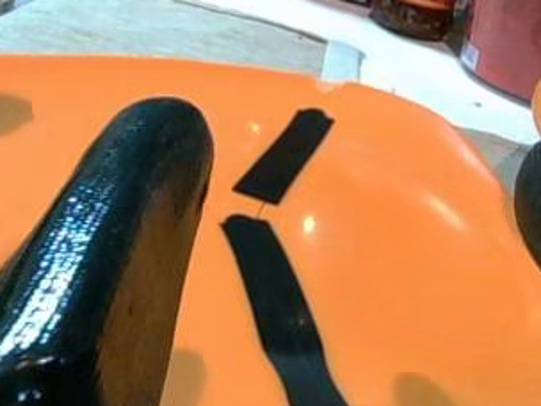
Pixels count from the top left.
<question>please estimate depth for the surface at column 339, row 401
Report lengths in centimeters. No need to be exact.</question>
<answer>It's 18 centimeters away.</answer>
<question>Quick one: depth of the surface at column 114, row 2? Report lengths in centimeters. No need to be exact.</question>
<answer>Looks like 43 centimeters.</answer>
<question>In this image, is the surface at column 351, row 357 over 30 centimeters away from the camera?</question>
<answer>No.</answer>
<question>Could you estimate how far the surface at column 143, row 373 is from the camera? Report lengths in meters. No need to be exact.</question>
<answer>It's roughly 0.08 meters from the lens.</answer>
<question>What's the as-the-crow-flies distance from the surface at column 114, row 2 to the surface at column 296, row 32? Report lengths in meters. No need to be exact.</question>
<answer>Around 0.12 meters, point to point.</answer>
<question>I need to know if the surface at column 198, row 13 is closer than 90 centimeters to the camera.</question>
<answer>Yes.</answer>
